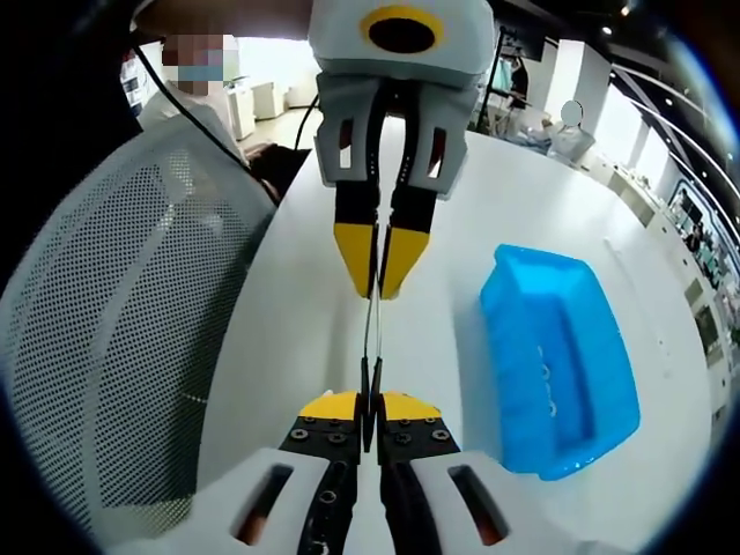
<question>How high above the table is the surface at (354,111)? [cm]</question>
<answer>13.4 cm</answer>
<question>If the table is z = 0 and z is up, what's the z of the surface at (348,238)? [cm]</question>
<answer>7.5 cm</answer>
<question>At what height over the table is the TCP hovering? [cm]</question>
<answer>2.3 cm</answer>
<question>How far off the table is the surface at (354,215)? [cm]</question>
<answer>8.6 cm</answer>
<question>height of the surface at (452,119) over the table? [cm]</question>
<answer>13.6 cm</answer>
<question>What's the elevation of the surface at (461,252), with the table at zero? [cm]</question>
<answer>0.0 cm</answer>
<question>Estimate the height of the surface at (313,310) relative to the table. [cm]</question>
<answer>0.0 cm</answer>
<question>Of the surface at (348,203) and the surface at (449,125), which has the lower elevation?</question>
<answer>The surface at (348,203)</answer>
